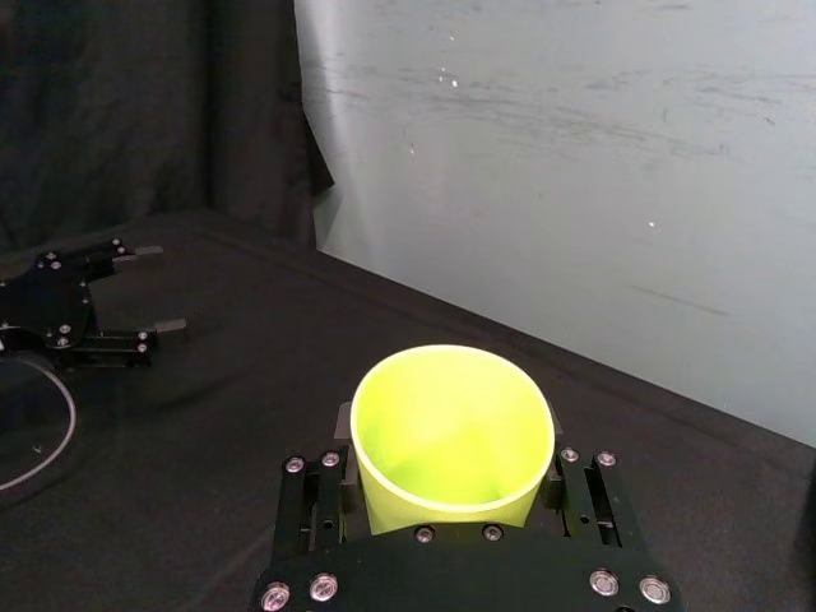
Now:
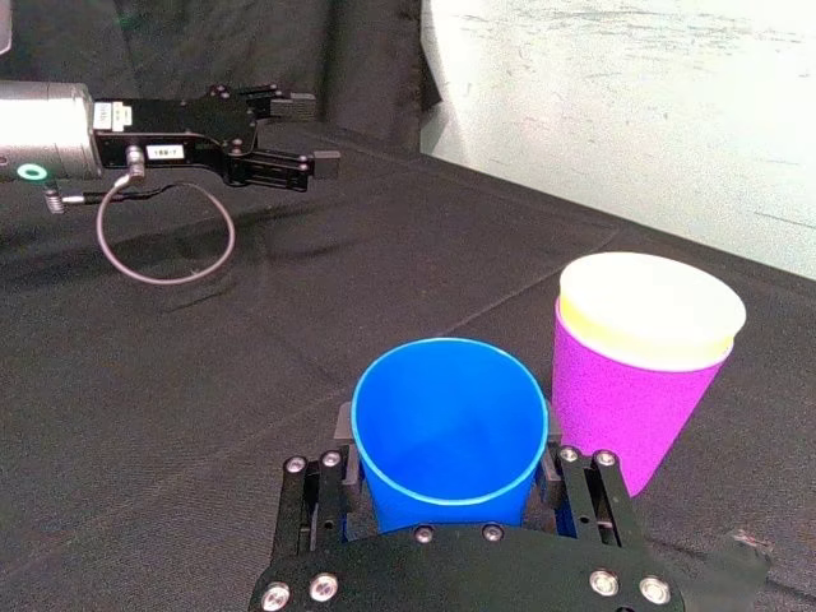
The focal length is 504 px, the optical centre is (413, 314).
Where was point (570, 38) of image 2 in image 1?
[448, 121]
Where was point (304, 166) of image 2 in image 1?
[143, 346]
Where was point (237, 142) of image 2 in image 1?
[65, 329]
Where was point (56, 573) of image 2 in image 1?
out of view
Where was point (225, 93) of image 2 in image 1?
[55, 262]
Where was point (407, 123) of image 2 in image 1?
[299, 203]
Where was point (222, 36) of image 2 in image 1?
[87, 135]
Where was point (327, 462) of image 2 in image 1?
on the gripper
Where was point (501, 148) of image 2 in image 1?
[396, 219]
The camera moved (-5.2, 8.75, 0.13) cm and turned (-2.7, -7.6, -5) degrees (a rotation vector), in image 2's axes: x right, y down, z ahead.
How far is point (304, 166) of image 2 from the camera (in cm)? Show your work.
Match in image 1: (143, 346)
Lens distortion: small
Corrected for the turn = (143, 346) rotated by (2.7, 7.6, 5) degrees = (223, 302)
Shift in y = 302 − 166 = 136 px
Pixels from centre = 302 − 314 = -12 px
Depth = (focal length × move down − pixels from centre × move ahead) ÷ shift = (504 × 8.75 − (-12) × 0.13) ÷ 136 = (4410 − (-1.56)) ÷ 136 = 4411.56 ÷ 136 = 32.4 cm
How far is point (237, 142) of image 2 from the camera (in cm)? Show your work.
Match in image 1: (65, 329)
Lens distortion: small
Corrected for the turn = (65, 329) rotated by (2.7, 7.6, 5) degrees = (157, 280)
Shift in y = 280 − 142 = 138 px
Pixels from centre = 280 − 314 = -34 px
Depth = (focal length × move down − pixels from centre × move ahead) ÷ shift = (504 × 8.75 − (-34) × 0.13) ÷ 138 = (4410 − (-4.42)) ÷ 138 = 4414.42 ÷ 138 = 32.0 cm
